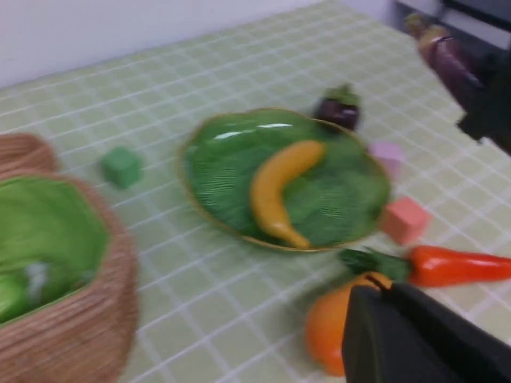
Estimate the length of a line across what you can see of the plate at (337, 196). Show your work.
True size ≈ 24.8 cm
Edges: (181, 148), (381, 211)
Size in pixels = sqrt((381 - 181)^2 + (211 - 148)^2) = 210 px
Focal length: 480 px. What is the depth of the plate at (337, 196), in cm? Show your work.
Depth = focal length * true size / size in pixels = 480 * 24.8 / 210 = 56.7 cm
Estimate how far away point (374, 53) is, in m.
0.955
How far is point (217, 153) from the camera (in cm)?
63.0
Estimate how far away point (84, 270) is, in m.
0.471
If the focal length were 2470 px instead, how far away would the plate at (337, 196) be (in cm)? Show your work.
Depth = focal length * true size / size in pixels = 2470 * 24.8 / 210 = 291.7 cm
